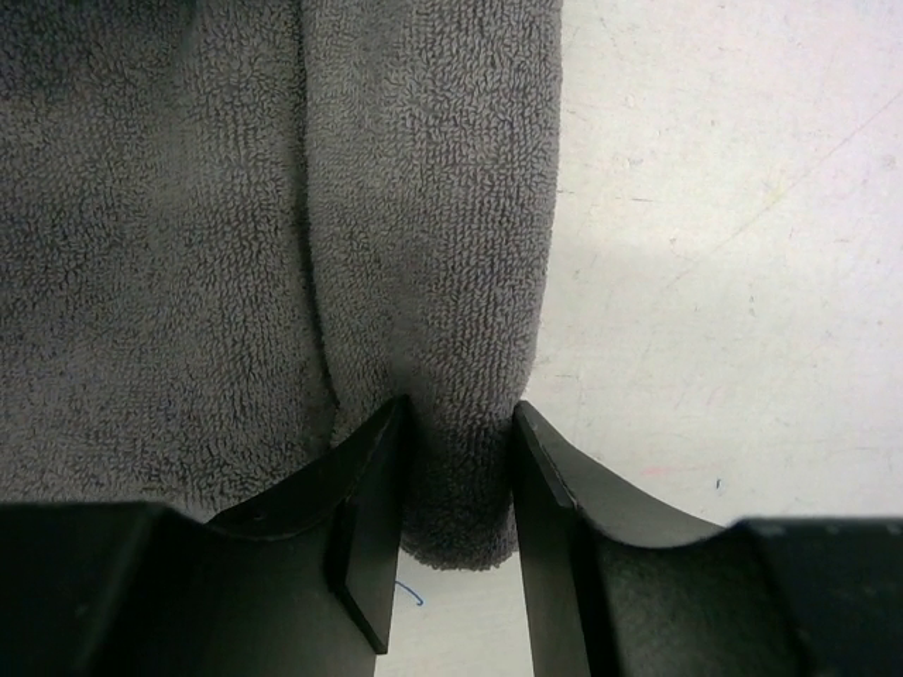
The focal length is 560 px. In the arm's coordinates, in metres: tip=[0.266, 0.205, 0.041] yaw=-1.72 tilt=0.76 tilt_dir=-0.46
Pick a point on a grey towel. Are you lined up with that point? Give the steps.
Grey towel: pixel (277, 205)
Spot straight below the gripper: (457, 414)
Gap right in the picture ≈ -0.044 m
Gap up in the picture ≈ 0.055 m
Picture right, in the arm's axes = (cos(yaw), sin(yaw)) = (cos(-1.72), sin(-1.72)) = (-0.149, -0.989)
Picture up, in the arm's axes = (-sin(yaw), cos(yaw)) = (0.989, -0.149)
Move = gap right × picture right + gap up × picture up = -0.044 × (-0.149, -0.989) + 0.055 × (0.989, -0.149) = (0.061, 0.035) m
Target = tip + move = (0.266, 0.205) + (0.061, 0.035) = (0.327, 0.240) m
Length of the move = √(0.061² + 0.035²) = 0.070 m
Lined up (within 0.02 m)? 0.070 ≥ 0.02, so no
